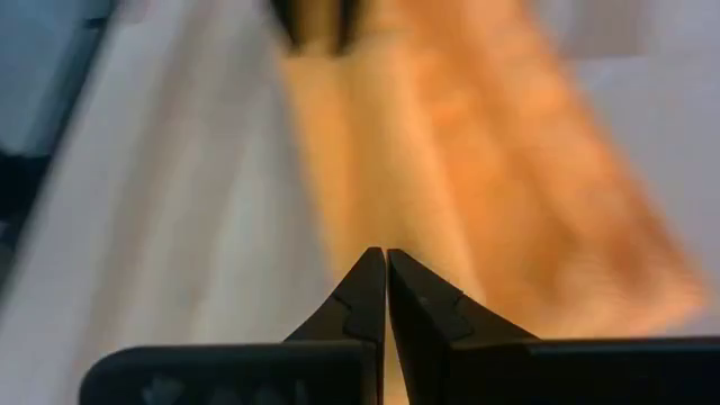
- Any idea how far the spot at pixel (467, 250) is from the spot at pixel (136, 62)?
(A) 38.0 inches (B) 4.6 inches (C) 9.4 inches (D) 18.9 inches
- C
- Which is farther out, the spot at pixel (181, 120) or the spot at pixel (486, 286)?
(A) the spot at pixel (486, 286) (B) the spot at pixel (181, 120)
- B
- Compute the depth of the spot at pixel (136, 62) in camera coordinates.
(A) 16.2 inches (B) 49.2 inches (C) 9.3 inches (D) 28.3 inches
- C
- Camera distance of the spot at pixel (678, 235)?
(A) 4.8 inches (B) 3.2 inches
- A
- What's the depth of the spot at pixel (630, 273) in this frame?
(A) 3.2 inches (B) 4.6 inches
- B
